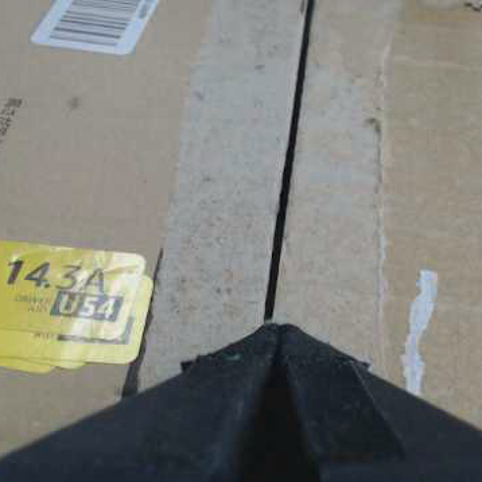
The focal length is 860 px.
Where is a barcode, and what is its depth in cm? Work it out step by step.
Position in the image: (93, 26)
Edge pixels: (38, 26), (143, 26)
Apparent size = 143 - 38 = 105 px
True size ~ 3.0 cm
Depth = focal length * true size / apparent size = 860 * 3.0 / 105 = 24.6 cm
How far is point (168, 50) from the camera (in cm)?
24.4
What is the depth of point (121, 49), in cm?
24.3
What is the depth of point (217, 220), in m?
0.198
